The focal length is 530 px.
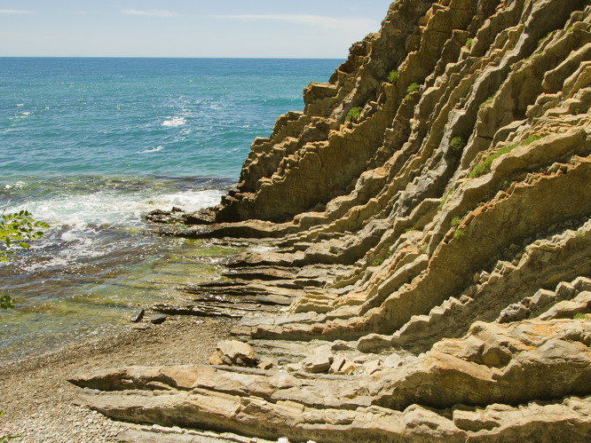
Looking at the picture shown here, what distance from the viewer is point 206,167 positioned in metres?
52.5

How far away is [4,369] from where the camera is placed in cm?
1997

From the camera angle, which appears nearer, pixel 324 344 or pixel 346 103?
pixel 324 344

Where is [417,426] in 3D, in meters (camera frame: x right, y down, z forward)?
(2.71, 4.58, 11.66)

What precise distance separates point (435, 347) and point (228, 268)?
1637 centimetres

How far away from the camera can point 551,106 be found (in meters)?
16.4

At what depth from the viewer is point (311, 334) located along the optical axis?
18.6 meters

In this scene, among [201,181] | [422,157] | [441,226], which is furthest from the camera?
[201,181]

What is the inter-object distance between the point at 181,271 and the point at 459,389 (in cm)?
1932

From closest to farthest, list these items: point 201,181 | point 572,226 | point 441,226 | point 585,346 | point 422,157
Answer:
point 585,346 < point 572,226 < point 441,226 < point 422,157 < point 201,181

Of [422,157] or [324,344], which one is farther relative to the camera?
[422,157]

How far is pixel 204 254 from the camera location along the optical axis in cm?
3044

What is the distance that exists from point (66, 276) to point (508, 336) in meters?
23.7

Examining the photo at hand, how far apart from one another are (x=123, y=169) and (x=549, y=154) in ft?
147

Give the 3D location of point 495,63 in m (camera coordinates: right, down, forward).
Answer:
(7.40, -5.84, 20.18)

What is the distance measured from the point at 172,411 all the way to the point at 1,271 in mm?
19701

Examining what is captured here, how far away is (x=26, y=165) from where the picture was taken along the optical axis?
177 ft

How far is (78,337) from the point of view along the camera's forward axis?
73.1 ft

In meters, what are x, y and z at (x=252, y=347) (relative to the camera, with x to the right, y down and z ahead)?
(-1.60, 4.65, 19.11)

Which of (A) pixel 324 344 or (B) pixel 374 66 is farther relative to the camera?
(B) pixel 374 66

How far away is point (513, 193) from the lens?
14025mm

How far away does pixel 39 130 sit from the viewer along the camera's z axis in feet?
249

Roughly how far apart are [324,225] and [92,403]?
1440 centimetres
